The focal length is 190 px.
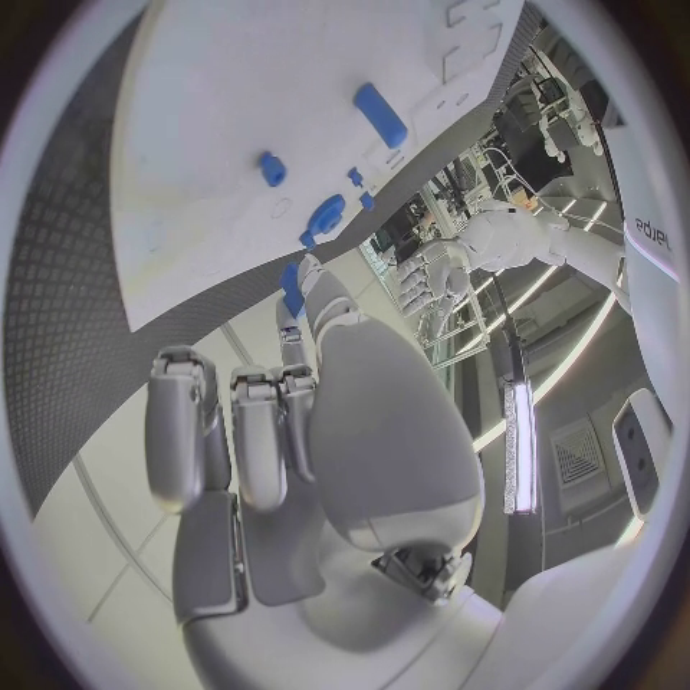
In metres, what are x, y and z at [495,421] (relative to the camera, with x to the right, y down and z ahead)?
(1.904, 0.754, 1.851)

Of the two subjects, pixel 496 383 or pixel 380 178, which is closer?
pixel 380 178

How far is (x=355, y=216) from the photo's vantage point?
39.6 centimetres

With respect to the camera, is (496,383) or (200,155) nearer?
(200,155)

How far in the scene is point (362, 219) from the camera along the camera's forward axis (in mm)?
464

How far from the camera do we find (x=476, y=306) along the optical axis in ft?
4.079

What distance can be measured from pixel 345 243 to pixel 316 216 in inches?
14.78

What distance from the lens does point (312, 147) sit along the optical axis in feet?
0.387

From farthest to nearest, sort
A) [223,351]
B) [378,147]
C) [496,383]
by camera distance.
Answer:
[496,383] → [223,351] → [378,147]

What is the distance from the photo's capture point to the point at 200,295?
0.632 ft

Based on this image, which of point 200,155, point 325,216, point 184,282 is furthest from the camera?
point 325,216

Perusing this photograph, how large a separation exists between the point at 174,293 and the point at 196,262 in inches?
1.52

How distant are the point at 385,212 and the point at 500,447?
92.60 inches

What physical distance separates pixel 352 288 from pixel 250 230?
1219 millimetres

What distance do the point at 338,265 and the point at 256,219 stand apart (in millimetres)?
1174

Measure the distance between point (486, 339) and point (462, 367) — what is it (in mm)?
2001

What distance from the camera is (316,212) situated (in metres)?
0.233

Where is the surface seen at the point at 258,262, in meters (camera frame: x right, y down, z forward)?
(-0.109, -0.089, 0.242)

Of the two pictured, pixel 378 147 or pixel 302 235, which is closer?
pixel 378 147

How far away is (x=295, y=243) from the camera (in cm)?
28.5

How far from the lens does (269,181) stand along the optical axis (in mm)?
93

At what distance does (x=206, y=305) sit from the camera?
0.223 metres

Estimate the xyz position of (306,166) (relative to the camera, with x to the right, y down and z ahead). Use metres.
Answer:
(-0.027, -0.122, 0.139)
